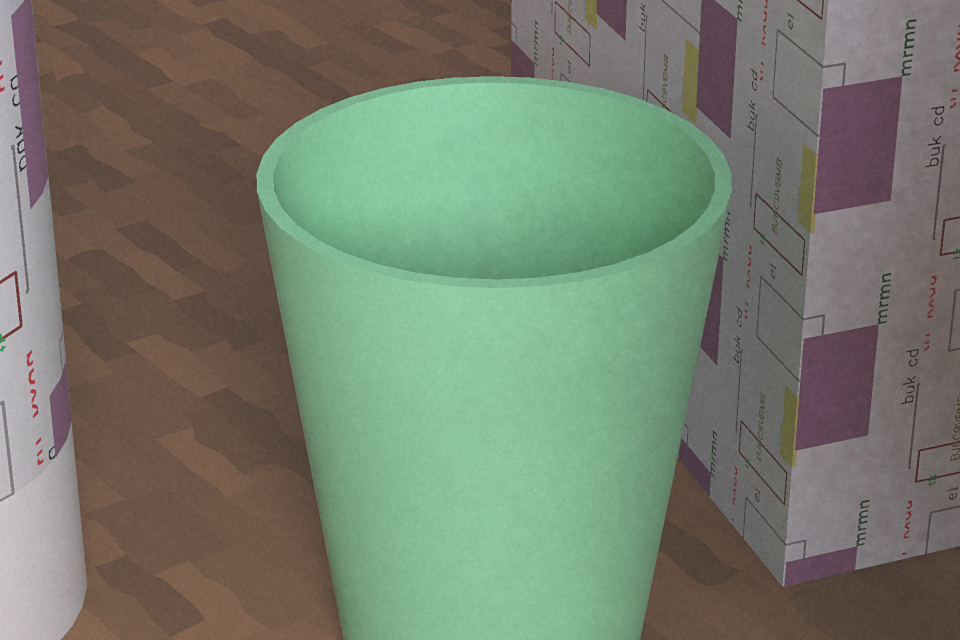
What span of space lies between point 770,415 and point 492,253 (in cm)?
6.5

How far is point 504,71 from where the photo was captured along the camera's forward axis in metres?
0.723

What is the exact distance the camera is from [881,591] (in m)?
0.496

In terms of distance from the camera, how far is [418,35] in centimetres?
74.7

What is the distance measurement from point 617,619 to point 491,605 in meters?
0.029

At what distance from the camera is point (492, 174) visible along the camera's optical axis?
1.568 feet

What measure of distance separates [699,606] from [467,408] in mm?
99

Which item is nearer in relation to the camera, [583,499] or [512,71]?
[583,499]

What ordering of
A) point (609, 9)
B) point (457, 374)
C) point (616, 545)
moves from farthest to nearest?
point (609, 9)
point (616, 545)
point (457, 374)

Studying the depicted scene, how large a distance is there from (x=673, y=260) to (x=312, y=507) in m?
0.140

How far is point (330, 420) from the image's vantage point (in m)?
0.434

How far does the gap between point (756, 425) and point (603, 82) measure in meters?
0.093

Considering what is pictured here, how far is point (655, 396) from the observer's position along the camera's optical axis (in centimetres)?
42.9

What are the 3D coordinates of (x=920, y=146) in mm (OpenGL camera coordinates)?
(83, 33, -455)

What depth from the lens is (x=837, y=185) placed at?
0.453 metres

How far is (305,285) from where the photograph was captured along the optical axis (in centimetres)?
41.9

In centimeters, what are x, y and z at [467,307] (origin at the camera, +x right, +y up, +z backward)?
(-0.2, 0.2, -40.2)

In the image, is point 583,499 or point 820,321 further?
point 820,321

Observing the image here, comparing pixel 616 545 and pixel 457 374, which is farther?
pixel 616 545

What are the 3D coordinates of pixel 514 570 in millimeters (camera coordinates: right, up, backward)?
(6, -45, -438)

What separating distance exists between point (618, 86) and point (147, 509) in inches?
5.43

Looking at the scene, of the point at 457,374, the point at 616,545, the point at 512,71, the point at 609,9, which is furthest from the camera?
the point at 512,71

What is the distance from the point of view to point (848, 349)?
0.472 m
